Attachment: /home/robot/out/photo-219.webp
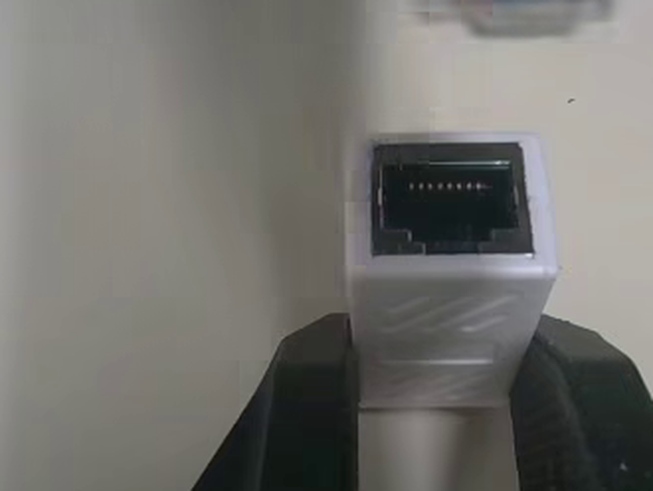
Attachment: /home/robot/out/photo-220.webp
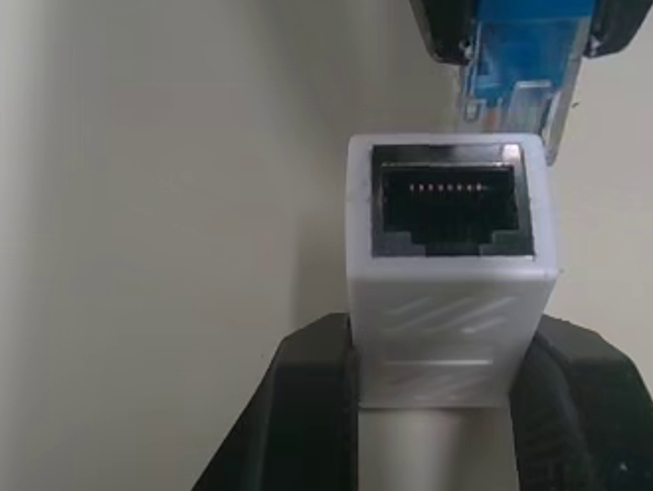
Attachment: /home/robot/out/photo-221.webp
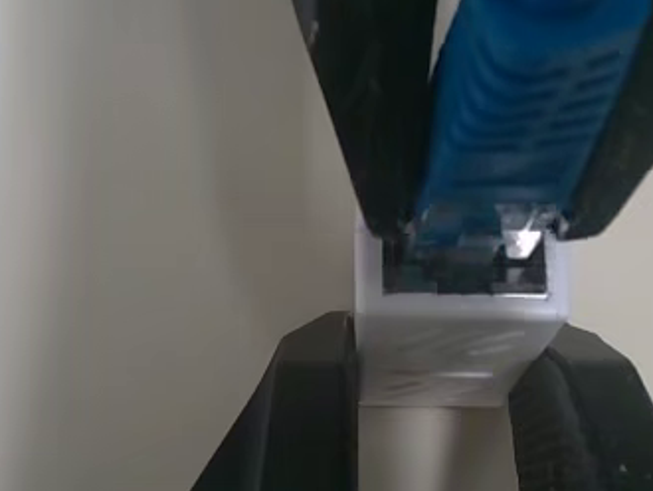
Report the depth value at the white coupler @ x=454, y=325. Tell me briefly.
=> It's about 7.7 centimetres away.
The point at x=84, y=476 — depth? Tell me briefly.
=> I'd estimate 9.9 centimetres.
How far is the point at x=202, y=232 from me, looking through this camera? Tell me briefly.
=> Looks like 11.0 centimetres.
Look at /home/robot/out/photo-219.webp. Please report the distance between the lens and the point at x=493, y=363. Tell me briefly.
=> About 8.9 centimetres from the camera.
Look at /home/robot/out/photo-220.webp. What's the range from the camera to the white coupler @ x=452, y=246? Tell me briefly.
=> Around 7.7 centimetres.
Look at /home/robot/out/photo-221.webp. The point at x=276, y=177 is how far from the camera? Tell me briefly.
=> 11.3 centimetres from the camera.
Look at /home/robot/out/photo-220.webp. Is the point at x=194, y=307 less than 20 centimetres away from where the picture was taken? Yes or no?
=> yes
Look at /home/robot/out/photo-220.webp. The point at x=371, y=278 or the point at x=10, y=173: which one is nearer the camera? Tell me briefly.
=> It's the point at x=371, y=278.
